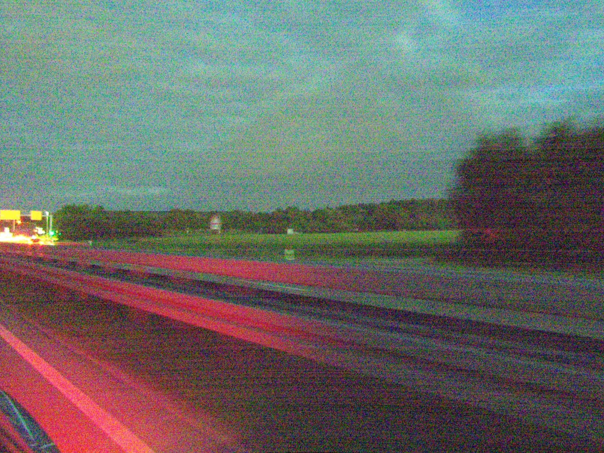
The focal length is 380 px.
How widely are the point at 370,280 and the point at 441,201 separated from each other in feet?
24.4

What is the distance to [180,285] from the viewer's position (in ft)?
43.5

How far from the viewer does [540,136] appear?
58.5 feet

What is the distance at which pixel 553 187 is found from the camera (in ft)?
54.6

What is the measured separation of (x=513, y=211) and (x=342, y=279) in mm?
8722

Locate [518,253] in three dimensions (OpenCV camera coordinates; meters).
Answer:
(10.62, 1.28, 18.06)

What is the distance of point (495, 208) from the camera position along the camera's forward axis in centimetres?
1853

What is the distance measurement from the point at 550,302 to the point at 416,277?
231 inches

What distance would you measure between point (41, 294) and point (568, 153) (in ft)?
66.2

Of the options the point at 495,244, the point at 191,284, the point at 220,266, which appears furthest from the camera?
the point at 220,266

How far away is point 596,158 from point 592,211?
2306mm

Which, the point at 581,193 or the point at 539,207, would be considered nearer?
the point at 581,193

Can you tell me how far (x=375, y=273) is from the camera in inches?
684

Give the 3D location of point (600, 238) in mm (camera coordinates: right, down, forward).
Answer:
(12924, 507, 15828)

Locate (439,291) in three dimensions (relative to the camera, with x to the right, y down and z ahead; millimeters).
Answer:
(4514, 2090, 12217)

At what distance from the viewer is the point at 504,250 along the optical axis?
60.5 ft

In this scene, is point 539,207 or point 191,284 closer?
point 191,284

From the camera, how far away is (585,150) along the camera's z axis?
16.2 metres

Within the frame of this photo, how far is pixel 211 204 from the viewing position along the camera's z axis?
26.1 metres

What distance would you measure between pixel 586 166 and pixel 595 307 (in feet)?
31.2

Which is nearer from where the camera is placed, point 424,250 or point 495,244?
point 495,244

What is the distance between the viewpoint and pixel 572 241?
1649 centimetres

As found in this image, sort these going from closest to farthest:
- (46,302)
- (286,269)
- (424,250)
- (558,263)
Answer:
(46,302) → (558,263) → (286,269) → (424,250)
